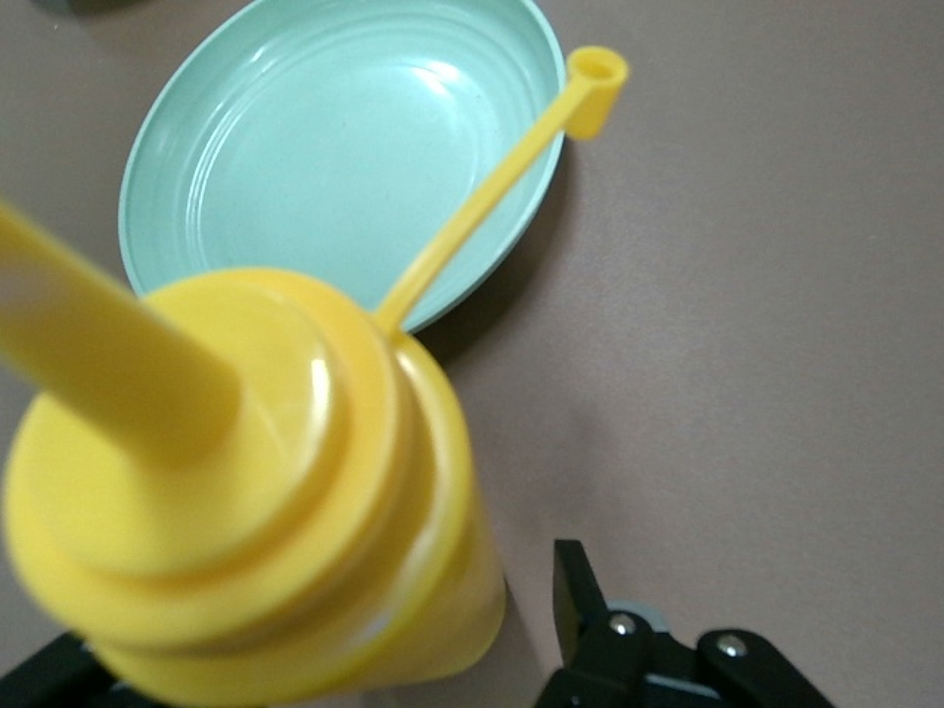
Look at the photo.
Query: How far must I push the gripper forward so the fingertips line up with the mint green plate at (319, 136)?
Result: about 11.7 centimeters
Query: To get my fingers lined up with the mint green plate, which way and how far do I move sideways?
Result: left: 6.0 centimeters
Query: Which direction and how far sideways to align the fingertips with the yellow squeeze bottle?
Result: left: 1.4 centimeters
Query: Which one, up or down in the camera frame, makes the tool point straight at the mint green plate?
Result: up
